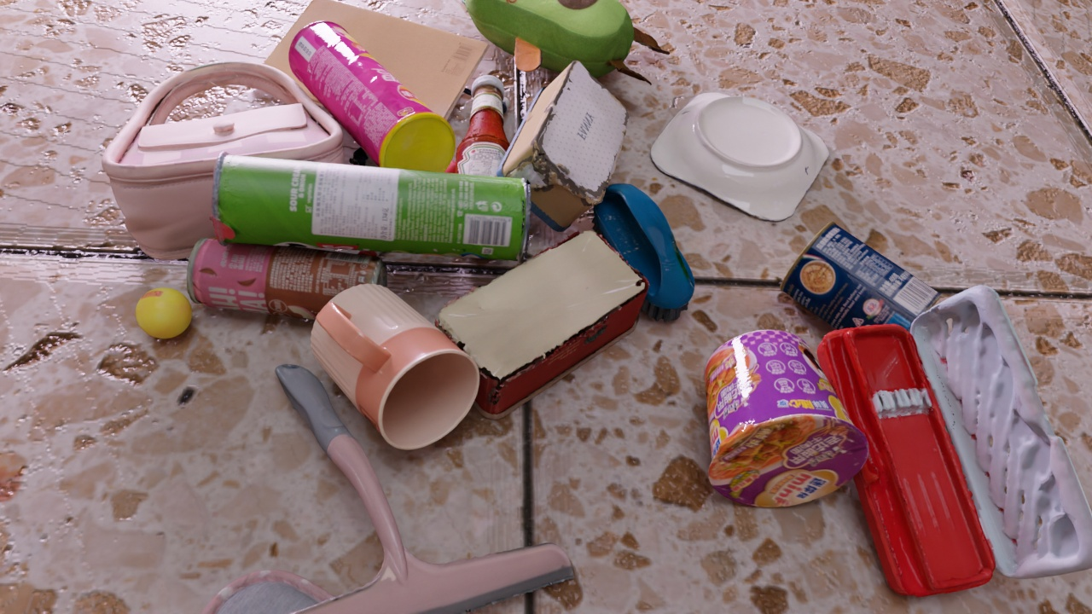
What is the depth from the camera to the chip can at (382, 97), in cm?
72.3
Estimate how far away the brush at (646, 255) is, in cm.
69.1
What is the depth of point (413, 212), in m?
0.717
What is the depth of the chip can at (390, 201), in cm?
61.8
